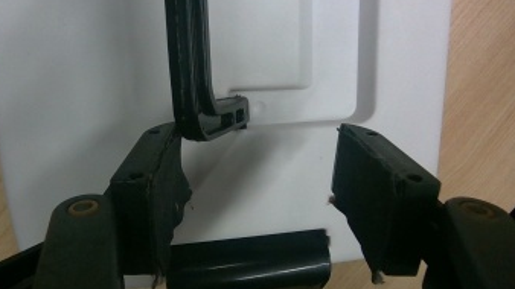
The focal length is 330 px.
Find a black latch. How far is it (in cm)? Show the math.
Position in the image: (249, 268)
Endpoints: (167, 282), (330, 259)
Size in the image = √((330 - 167)² + (282 - 259)²) = 165 px
True size ≈ 6.8 cm
Distance = focal length × true size / size in the image = 330 × 6.8 / 165 = 13.6 cm
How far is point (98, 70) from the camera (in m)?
0.125
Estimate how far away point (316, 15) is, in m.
0.134
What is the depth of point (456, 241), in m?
0.063
